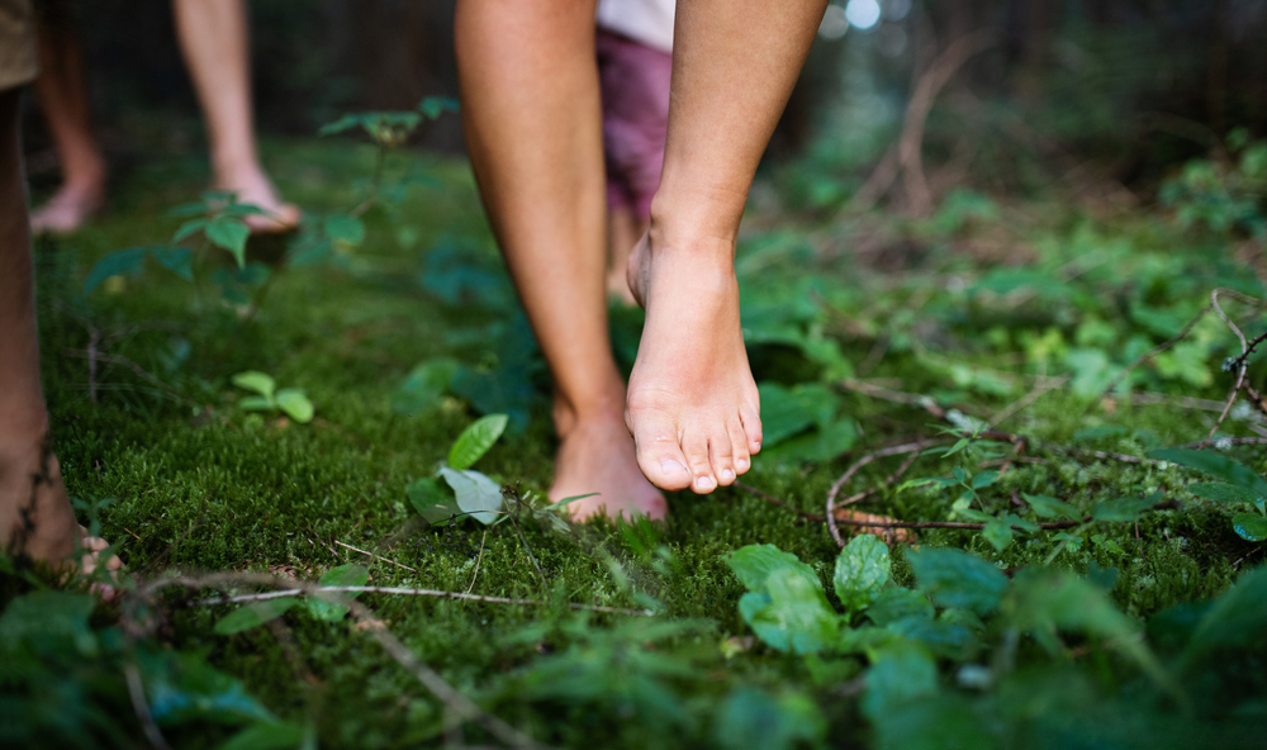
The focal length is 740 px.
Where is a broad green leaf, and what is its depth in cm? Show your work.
Pixel: (791, 613)
Edges: (748, 593), (835, 636)
Size in the image = √((835 − 748)² + (636 − 593)²) = 97 px
True size ≈ 5.5 cm
Depth = focal length × true size / size in the image = 740 × 5.5 / 97 = 42.0 cm
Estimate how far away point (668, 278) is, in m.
0.56
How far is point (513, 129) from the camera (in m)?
0.57
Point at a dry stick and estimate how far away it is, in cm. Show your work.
Pixel: (407, 593)
Edges: (194, 604), (650, 612)
Size in the image = √((650 − 194)² + (612 − 604)²) = 456 px
True size ≈ 26.4 cm
Depth = focal length × true size / size in the image = 740 × 26.4 / 456 = 42.8 cm
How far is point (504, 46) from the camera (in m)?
0.56
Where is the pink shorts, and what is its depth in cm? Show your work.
Pixel: (632, 118)
Edges: (630, 39), (640, 217)
Size in the image = √((640 − 630)² + (217 − 39)²) = 178 px
True size ≈ 23.8 cm
Depth = focal length × true size / size in the image = 740 × 23.8 / 178 = 98.9 cm
